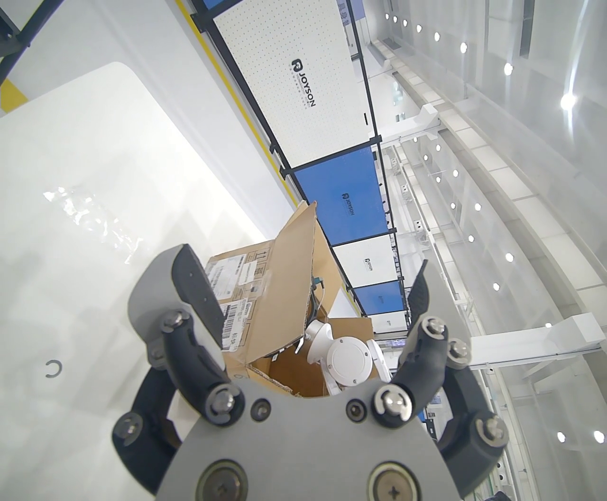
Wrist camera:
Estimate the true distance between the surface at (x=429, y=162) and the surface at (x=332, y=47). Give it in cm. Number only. 638.0
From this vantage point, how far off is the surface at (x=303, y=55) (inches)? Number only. 72.7
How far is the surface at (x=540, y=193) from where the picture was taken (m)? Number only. 4.313
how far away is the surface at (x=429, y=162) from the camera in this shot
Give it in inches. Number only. 275.4
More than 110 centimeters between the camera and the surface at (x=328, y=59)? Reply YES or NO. YES
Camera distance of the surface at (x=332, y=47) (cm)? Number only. 179.8
